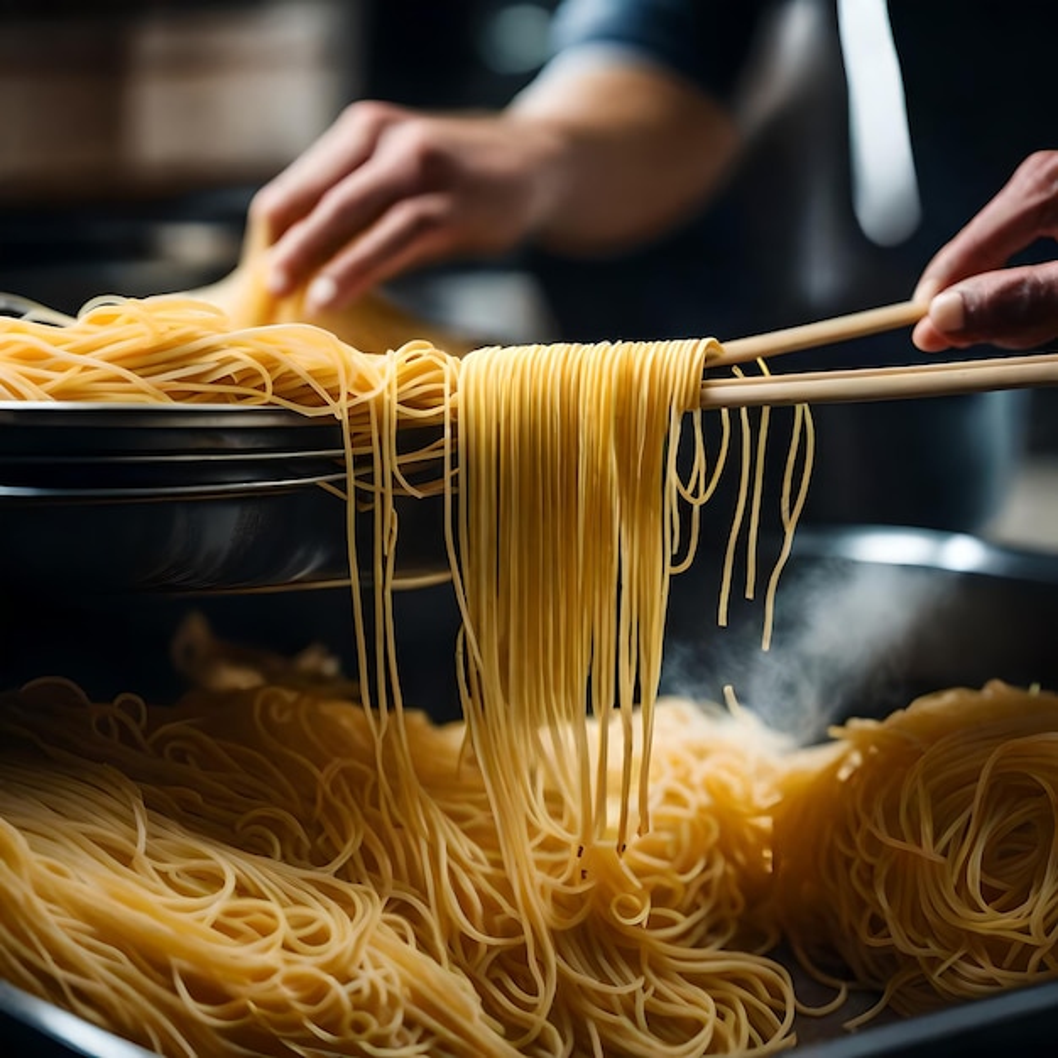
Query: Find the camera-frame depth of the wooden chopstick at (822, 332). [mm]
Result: around 1096 mm
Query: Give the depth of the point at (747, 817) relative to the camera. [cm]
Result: around 121.4 cm
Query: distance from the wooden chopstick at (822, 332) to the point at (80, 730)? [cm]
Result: around 50.1 cm
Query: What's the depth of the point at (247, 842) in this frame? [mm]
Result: around 1128 mm
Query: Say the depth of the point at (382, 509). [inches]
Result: around 43.5 in
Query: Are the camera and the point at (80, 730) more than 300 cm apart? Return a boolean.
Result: false
